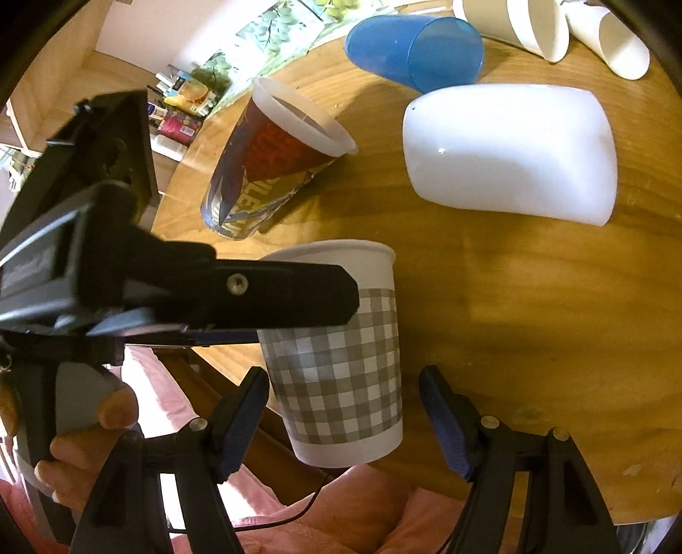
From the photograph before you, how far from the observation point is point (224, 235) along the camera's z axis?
188 mm

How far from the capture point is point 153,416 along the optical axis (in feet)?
2.949

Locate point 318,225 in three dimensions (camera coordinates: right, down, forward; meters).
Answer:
(-0.019, -0.053, 0.180)

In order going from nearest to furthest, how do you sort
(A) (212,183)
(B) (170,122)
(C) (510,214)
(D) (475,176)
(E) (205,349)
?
(D) (475,176), (C) (510,214), (A) (212,183), (E) (205,349), (B) (170,122)

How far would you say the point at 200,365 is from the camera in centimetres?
160.0

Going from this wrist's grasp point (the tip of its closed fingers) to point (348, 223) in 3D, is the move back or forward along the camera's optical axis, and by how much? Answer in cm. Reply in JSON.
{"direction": "forward", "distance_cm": 3.7}

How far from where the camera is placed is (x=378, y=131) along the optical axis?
0.165 m

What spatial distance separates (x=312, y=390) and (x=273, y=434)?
1133mm

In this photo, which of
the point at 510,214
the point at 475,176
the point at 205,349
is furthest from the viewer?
the point at 205,349

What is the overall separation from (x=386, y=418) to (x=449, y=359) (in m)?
0.044

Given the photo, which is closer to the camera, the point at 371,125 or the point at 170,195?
the point at 371,125

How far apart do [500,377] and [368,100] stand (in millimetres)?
224

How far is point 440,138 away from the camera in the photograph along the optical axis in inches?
3.35

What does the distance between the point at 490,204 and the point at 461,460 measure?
0.323ft

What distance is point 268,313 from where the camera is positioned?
0.064 metres

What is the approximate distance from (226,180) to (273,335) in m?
0.122

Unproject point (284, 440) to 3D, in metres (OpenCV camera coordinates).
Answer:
(-0.264, 0.605, 1.009)

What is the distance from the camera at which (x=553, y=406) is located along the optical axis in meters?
0.086

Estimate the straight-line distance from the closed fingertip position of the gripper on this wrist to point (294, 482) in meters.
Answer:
0.901

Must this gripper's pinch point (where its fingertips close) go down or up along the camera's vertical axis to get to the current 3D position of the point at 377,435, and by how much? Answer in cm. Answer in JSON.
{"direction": "down", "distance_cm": 1.9}

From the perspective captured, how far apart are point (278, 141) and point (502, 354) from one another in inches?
6.35

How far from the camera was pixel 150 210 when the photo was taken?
21.36 inches

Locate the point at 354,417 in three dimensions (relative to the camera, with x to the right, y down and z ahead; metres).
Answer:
(0.004, 0.045, 0.094)

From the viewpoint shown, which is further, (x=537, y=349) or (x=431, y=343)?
(x=431, y=343)

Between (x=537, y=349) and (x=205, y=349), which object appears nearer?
(x=537, y=349)

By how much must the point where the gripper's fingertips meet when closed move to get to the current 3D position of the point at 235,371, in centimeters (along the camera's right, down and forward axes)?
(-9.6, 2.5, 8.0)

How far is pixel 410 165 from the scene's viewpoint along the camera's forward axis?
0.326ft
